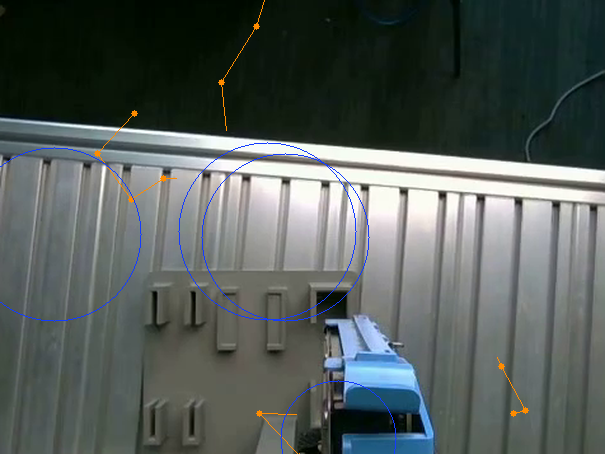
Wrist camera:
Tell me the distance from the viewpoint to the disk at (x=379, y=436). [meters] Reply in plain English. From the lens, the disk at (x=379, y=436) is about 0.109 m away.
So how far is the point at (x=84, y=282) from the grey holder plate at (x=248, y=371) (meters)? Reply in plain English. Straight-line distance, the point at (x=84, y=282) to the grey holder plate at (x=248, y=371): 0.183 m.
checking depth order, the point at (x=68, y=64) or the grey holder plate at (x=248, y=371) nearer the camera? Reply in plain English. Out of the point at (x=68, y=64) and the grey holder plate at (x=248, y=371), closest to the camera is the grey holder plate at (x=248, y=371).
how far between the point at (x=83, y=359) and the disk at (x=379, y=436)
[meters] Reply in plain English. A string stretched from the point at (x=83, y=359) to the disk at (x=379, y=436) would measure 0.460 m.
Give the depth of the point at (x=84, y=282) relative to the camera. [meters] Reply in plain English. Along the camera's viewing axis, the point at (x=84, y=282) is 0.505 m out.
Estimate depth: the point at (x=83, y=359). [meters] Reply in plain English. The z-distance from the camera to the point at (x=83, y=359) is 0.499 m.
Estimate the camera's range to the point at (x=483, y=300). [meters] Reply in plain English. The distance between the camera and the point at (x=483, y=300) comes out to 0.494 m.
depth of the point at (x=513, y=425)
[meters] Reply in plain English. The camera sees the point at (x=513, y=425) at a depth of 0.483 m.
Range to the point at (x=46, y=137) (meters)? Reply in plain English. The camera sees the point at (x=46, y=137) at a depth of 0.515 m.
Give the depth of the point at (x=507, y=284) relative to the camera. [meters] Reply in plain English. The distance from the camera to the point at (x=507, y=284) is 0.494 m.
